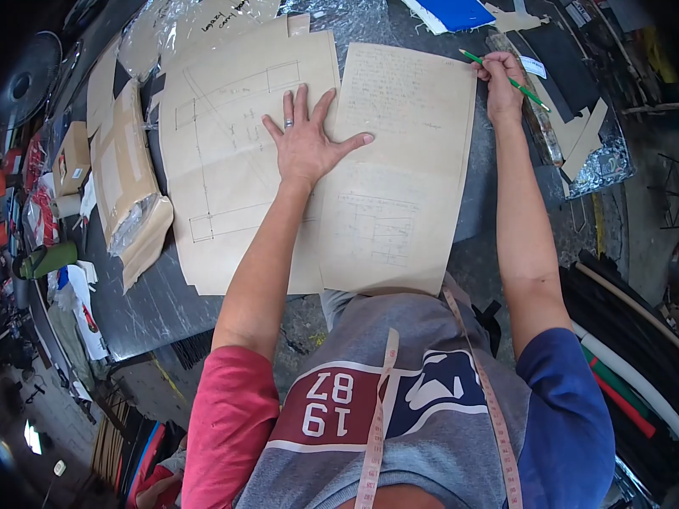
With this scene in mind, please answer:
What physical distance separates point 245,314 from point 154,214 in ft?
1.41

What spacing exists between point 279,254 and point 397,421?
23.6cm

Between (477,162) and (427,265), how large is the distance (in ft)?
0.65

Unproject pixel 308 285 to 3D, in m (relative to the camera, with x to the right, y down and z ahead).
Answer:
(-0.057, 0.057, 0.477)

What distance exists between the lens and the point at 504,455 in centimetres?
12.9

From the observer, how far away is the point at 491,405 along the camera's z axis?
0.18 meters

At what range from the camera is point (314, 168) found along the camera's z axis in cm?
38.9

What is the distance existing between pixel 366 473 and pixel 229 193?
18.73 inches

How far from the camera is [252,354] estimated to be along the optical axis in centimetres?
25.8

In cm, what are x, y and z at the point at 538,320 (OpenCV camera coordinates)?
(22.0, 7.2, 22.2)

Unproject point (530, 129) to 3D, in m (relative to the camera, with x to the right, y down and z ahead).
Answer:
(0.329, -0.230, 0.331)

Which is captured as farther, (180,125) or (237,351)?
(180,125)

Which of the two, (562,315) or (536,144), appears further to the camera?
(536,144)

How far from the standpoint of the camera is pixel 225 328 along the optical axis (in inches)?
10.28

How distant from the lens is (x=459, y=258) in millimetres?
1249

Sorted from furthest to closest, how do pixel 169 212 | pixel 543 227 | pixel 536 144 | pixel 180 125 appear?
pixel 169 212 > pixel 180 125 > pixel 536 144 > pixel 543 227

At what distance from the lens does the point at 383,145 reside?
39.5 cm

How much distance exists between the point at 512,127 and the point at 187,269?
0.67 meters

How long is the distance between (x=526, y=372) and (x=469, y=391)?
7.5 cm

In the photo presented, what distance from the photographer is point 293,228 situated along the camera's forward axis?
356 millimetres

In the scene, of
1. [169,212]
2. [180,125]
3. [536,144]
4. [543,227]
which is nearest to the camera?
[543,227]

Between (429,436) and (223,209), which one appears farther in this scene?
(223,209)

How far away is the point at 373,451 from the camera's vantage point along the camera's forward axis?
14.7cm
